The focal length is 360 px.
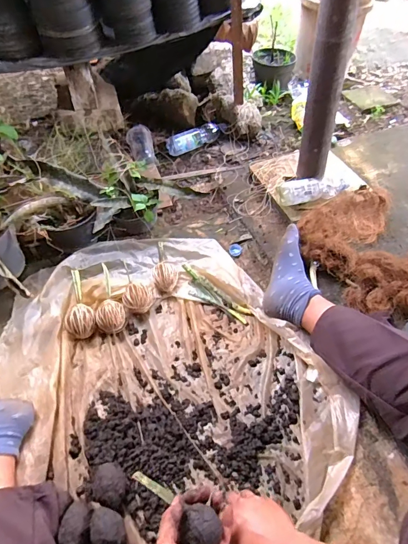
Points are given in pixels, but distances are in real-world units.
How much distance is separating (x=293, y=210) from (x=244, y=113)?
495 millimetres

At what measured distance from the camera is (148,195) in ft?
3.186

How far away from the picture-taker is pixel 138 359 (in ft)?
2.594

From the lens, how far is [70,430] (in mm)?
700

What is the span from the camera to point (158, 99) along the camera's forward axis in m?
1.424

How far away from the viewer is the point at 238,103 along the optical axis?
1.283 metres

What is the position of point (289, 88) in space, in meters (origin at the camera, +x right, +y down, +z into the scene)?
(0.375, -0.800, 1.488)

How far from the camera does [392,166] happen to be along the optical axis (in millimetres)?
1187

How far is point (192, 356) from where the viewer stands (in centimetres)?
78.6

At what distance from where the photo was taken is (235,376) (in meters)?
0.748

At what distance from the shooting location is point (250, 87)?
1.516 meters

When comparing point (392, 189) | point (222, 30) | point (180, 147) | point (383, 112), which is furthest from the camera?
point (222, 30)

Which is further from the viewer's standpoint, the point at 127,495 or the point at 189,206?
the point at 189,206

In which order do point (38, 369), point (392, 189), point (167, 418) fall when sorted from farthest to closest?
point (392, 189) → point (38, 369) → point (167, 418)

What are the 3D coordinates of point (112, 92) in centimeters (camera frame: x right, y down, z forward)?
(-32.9, -66.6, 133.3)

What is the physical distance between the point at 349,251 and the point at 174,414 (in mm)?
541

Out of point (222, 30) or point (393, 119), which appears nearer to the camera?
point (393, 119)

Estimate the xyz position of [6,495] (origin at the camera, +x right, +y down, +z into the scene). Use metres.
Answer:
(-0.282, 0.323, 0.580)

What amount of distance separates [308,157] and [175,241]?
0.454 metres

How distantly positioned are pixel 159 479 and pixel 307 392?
0.991ft

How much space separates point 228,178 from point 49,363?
0.752m

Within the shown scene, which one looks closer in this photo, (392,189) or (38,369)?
(38,369)

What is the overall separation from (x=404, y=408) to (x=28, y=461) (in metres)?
0.630
